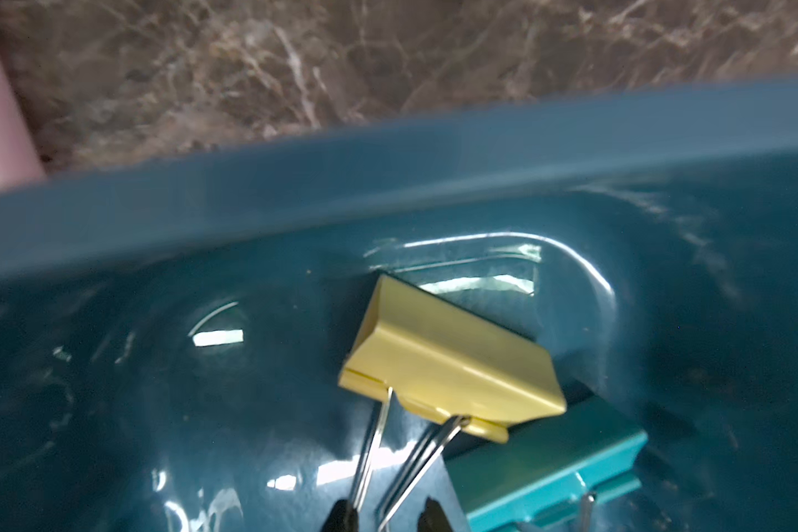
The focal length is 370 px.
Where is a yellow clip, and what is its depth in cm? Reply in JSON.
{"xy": [452, 362], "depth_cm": 8.4}
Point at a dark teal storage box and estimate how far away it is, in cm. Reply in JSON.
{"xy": [205, 453], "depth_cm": 10.0}
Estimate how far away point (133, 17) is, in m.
0.075
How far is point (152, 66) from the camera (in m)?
0.078
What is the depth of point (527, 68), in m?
0.087
